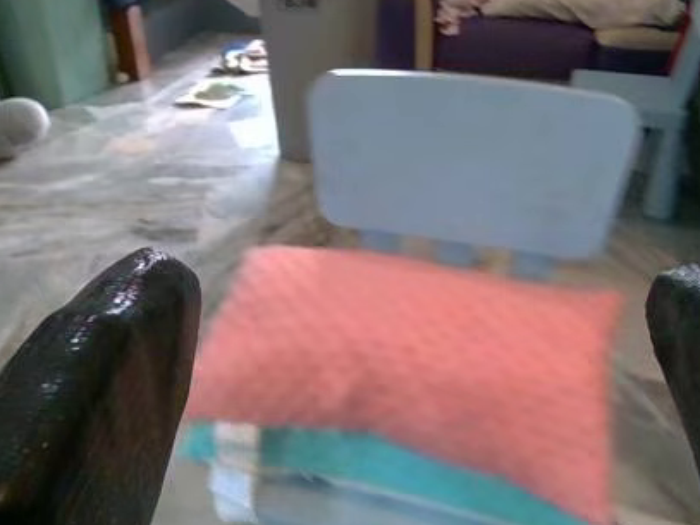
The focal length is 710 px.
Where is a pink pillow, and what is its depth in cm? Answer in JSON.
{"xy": [477, 370], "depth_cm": 63.4}
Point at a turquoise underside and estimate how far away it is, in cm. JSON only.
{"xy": [358, 460], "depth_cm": 68.2}
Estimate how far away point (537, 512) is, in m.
0.63
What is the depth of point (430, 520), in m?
0.68
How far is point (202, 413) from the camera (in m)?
0.68
